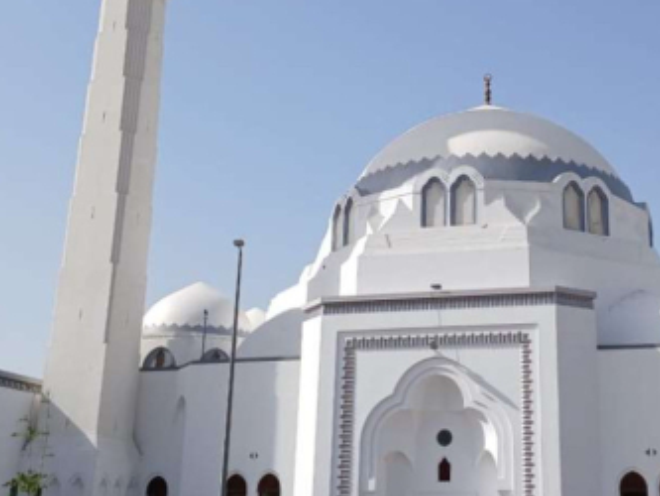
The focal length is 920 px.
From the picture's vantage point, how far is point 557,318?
1879cm

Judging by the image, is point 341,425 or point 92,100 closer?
point 341,425

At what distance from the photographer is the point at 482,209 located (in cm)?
2307

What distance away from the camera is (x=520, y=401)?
60.9 feet

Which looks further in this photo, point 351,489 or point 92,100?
point 92,100

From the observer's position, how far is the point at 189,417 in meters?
22.2

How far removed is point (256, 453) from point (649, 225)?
12898 millimetres

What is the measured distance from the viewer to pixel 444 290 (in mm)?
20054

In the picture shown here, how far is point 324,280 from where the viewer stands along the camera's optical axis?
79.4 ft

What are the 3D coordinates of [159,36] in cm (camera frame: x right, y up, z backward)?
(-436, 546, -2483)

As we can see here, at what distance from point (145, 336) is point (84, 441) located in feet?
38.8

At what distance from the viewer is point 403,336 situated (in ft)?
65.1

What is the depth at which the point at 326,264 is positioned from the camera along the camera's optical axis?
2465cm

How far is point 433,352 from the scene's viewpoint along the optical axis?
19513mm

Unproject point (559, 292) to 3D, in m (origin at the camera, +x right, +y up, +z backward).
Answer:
(4.84, -0.93, -18.93)

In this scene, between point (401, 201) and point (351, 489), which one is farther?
point (401, 201)

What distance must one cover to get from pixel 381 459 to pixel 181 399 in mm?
5725

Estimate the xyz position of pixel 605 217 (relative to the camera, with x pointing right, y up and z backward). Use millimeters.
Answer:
(7321, 831, -23855)

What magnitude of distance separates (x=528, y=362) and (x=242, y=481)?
7269 millimetres

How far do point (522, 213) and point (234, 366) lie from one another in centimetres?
815

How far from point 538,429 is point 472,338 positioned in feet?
7.94
